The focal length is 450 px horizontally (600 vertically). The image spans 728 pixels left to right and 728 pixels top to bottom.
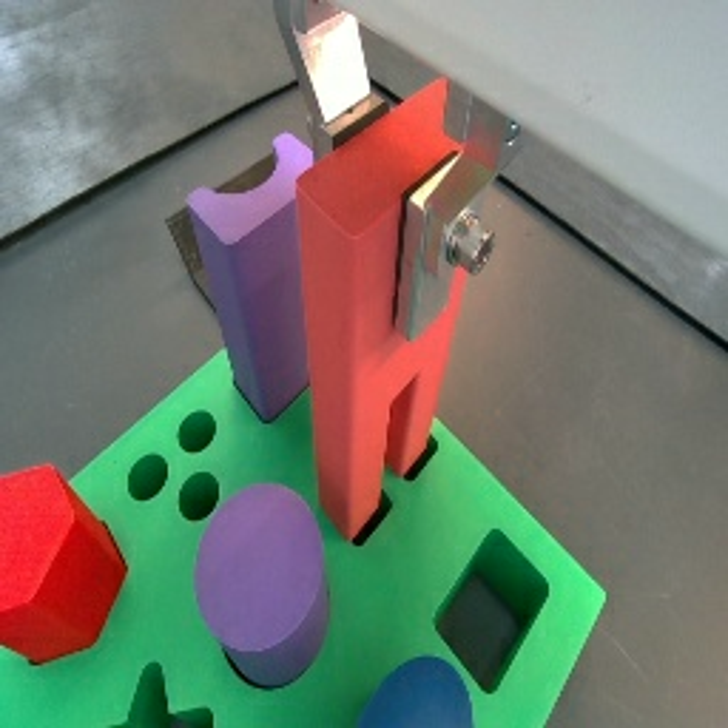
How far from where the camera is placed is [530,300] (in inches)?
14.74

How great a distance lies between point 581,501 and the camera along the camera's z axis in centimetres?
28.9

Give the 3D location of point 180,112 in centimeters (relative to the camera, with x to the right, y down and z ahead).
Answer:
(-18.8, -20.5, 47.5)

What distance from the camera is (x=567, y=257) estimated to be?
0.399 metres

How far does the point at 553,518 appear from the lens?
0.284 meters

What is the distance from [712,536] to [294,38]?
325mm

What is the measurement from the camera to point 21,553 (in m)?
0.173

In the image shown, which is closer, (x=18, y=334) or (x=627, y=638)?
(x=627, y=638)

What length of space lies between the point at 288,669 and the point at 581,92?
7.17 inches

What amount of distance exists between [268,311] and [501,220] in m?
0.288

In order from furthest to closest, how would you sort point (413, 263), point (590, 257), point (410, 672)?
point (590, 257)
point (410, 672)
point (413, 263)

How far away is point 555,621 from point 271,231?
0.189m

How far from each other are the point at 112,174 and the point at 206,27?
16.5cm

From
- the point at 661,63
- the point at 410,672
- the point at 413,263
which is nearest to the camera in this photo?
the point at 661,63

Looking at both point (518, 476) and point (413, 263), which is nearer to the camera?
point (413, 263)

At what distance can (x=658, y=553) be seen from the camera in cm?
27.3

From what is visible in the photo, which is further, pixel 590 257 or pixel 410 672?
pixel 590 257

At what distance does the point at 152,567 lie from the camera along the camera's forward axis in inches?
8.71

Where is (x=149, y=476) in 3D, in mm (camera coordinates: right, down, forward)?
(-121, 48, 260)

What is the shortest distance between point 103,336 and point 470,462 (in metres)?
0.296

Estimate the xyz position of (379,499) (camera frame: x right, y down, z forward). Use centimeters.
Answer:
(1.3, 5.5, 24.9)

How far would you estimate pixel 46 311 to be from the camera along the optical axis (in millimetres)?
372

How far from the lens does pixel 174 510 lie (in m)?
0.236
